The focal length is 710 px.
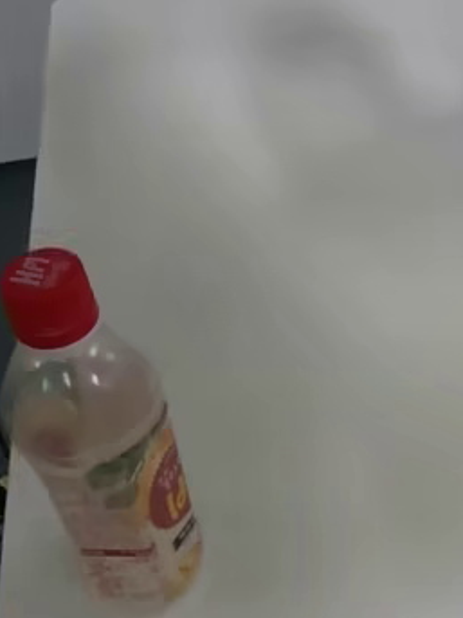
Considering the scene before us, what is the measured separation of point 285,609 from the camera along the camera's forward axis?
0.36 meters

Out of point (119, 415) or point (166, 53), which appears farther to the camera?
point (166, 53)

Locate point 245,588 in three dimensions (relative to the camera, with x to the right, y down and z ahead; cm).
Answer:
(0.8, 15.2, 37.3)

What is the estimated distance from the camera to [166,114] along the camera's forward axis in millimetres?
773

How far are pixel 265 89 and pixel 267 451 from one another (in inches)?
19.34

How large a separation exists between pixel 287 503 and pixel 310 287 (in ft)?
0.65

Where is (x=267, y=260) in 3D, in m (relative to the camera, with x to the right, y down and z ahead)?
(0.029, -0.038, 0.583)

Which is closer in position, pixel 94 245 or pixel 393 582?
pixel 393 582

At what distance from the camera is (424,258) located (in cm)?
57.4

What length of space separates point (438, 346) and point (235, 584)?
0.750 feet

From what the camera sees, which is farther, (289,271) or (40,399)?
(289,271)

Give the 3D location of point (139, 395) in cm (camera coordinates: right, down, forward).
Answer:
(-3.6, 3.4, 27.7)

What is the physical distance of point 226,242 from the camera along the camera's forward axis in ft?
1.98

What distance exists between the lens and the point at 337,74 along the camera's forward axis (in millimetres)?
818

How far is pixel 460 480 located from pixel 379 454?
5.1 centimetres

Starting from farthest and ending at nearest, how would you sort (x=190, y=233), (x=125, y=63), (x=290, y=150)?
(x=125, y=63) > (x=290, y=150) > (x=190, y=233)

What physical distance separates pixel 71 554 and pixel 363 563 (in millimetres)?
165

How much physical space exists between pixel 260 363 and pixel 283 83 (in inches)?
16.71

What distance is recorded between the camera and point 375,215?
620 millimetres

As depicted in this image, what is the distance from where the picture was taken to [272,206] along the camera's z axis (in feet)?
2.10

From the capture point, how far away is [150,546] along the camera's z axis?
1.066 ft

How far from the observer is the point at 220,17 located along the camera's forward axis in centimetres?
96.0

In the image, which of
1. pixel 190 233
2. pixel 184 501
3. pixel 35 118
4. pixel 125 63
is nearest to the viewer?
pixel 184 501
